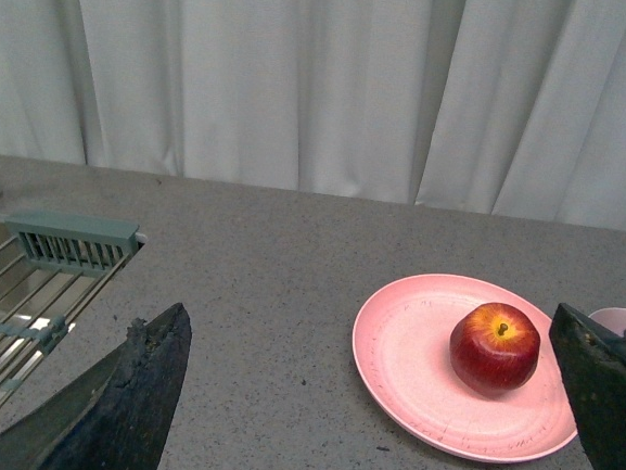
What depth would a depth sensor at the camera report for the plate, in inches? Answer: approx. 19.1 inches
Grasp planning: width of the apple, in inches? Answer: approx. 3.3 inches
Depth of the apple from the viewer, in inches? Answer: approx. 14.9 inches
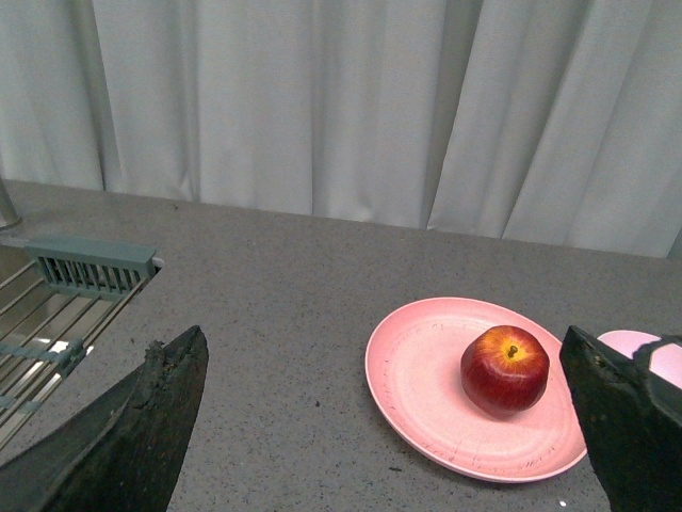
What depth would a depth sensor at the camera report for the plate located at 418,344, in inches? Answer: approx. 19.2 inches
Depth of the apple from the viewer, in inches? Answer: approx. 14.9 inches
